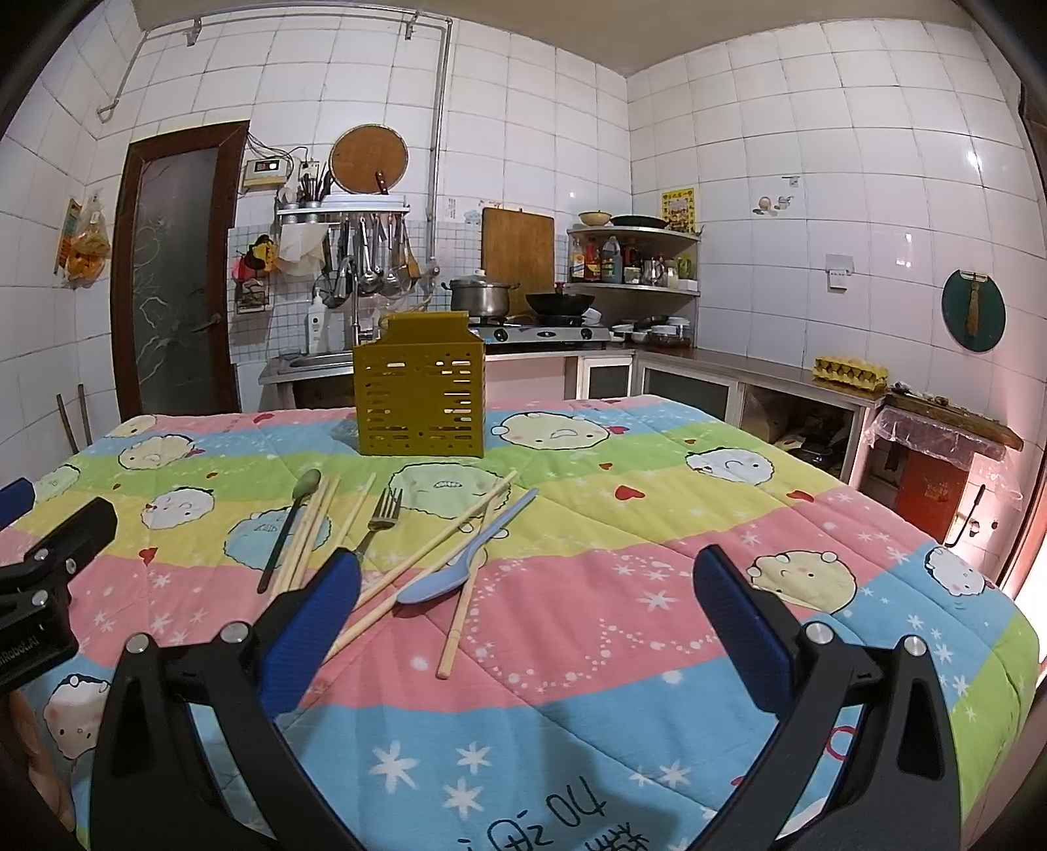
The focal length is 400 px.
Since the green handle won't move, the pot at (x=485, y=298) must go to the left in the image to meet it.
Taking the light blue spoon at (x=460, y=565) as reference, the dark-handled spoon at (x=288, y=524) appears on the left side in the photo.
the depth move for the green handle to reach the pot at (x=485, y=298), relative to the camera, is farther
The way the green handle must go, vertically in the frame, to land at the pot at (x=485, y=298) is up.
